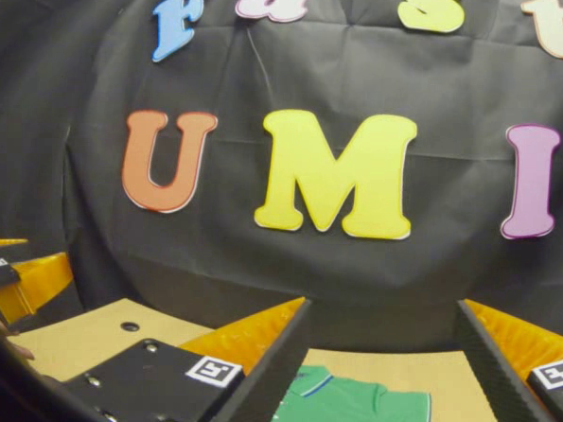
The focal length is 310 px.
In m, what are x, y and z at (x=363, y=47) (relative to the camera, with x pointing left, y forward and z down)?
(-0.184, 0.658, -0.473)

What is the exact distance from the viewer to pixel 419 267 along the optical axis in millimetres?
607

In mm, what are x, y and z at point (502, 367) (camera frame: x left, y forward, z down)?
(-63, 68, 63)

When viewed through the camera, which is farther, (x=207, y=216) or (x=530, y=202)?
(x=207, y=216)

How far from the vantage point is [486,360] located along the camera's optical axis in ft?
0.275

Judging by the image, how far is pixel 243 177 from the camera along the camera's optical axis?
28.74 inches

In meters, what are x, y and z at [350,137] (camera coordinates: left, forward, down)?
(-0.152, 0.655, -0.187)

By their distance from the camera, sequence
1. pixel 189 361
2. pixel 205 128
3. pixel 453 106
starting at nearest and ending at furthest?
pixel 189 361, pixel 453 106, pixel 205 128

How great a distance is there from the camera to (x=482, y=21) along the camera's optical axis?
22.16 inches

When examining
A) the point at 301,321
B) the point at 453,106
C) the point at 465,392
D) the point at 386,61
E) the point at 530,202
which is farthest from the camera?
the point at 386,61

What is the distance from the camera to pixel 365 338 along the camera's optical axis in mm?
662

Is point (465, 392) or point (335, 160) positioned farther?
point (335, 160)

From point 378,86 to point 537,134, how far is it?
41.8 cm

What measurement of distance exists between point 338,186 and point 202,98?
0.463m

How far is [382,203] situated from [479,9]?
0.728m

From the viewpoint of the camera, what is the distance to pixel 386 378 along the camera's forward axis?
1.753 ft

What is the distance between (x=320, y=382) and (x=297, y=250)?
33.5 cm

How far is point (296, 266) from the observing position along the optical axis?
68.3cm

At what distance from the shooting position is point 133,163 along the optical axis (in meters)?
0.811

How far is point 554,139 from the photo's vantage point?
486 mm

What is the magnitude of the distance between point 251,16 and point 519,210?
949mm

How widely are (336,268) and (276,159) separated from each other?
0.307 m

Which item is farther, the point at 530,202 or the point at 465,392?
the point at 530,202
